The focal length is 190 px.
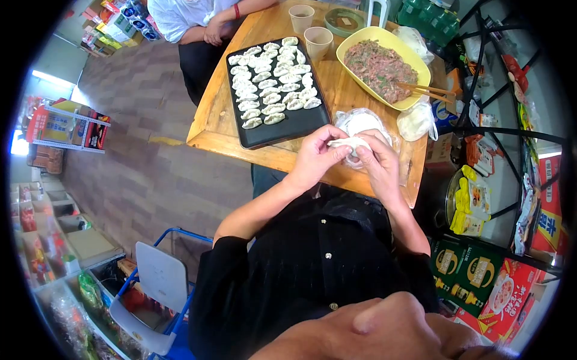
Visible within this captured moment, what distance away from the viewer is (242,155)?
45.0 centimetres

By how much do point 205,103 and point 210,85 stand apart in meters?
0.06

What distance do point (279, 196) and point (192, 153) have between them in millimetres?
1048

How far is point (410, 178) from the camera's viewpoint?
0.43m

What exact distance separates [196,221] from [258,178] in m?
0.82

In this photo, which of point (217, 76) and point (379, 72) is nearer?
point (379, 72)

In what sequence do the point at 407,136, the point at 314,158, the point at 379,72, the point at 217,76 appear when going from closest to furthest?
the point at 314,158 → the point at 379,72 → the point at 407,136 → the point at 217,76

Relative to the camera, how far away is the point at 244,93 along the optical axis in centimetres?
42.9

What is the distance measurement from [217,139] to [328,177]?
0.30 m

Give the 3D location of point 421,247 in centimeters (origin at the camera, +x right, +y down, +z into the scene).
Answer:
(28.5, 14.2, 31.9)

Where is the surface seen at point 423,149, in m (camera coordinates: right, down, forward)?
(0.375, -0.100, 0.429)

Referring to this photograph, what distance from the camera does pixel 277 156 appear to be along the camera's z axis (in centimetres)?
44.4

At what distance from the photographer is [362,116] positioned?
408 millimetres

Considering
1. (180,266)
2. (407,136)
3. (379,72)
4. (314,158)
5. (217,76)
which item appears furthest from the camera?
(180,266)

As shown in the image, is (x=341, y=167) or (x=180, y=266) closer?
(x=341, y=167)

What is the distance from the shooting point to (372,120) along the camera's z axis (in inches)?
16.10

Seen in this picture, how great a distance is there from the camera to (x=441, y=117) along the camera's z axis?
0.94 meters

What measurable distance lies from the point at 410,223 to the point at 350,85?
37.9 centimetres

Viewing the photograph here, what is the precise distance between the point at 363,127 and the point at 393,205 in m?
0.22

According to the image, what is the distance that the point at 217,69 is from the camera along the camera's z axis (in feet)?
1.48

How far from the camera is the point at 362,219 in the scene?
401 mm

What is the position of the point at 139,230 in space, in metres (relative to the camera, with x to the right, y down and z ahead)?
(-1.326, 0.405, 1.150)

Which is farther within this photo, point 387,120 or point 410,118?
point 387,120
